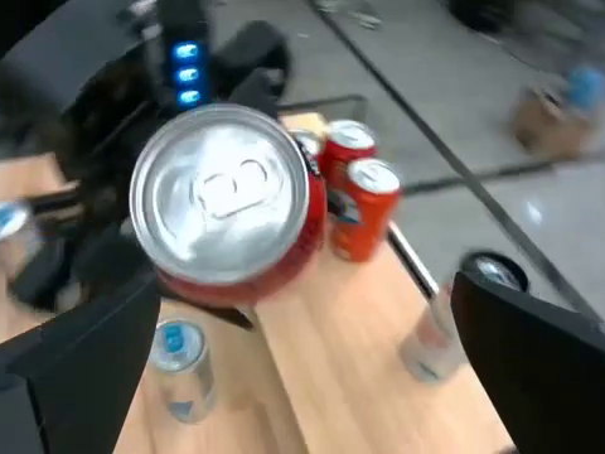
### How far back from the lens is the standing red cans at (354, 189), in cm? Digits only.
43.8

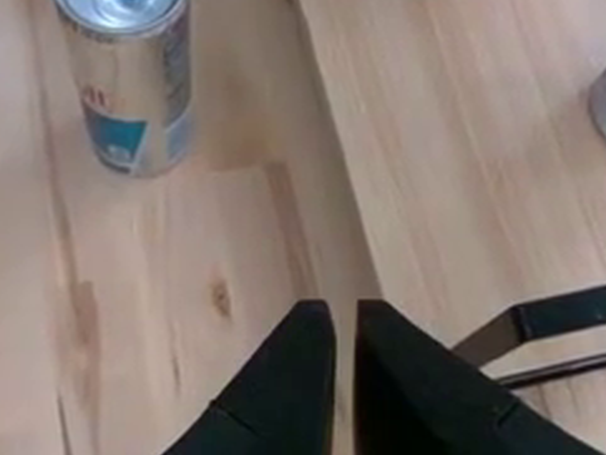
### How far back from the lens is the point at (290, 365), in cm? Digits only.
8.4

